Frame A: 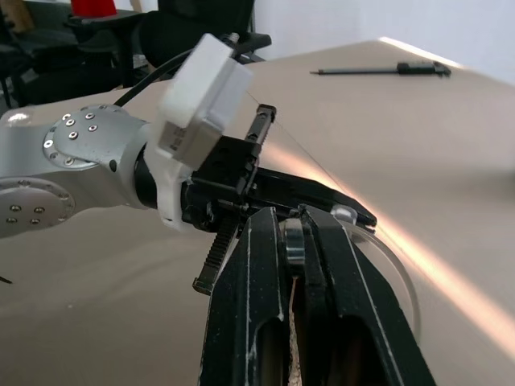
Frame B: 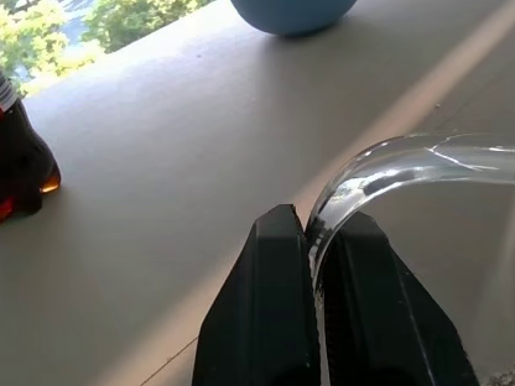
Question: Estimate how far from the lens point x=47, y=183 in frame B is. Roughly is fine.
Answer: ~309 millimeters

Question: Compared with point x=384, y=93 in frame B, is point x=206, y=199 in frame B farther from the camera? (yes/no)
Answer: No

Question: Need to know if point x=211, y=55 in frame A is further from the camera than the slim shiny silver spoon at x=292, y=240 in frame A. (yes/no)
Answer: Yes

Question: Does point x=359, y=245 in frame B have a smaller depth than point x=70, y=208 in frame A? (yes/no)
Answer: Yes

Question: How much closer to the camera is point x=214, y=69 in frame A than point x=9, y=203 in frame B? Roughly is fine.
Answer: 177 millimeters

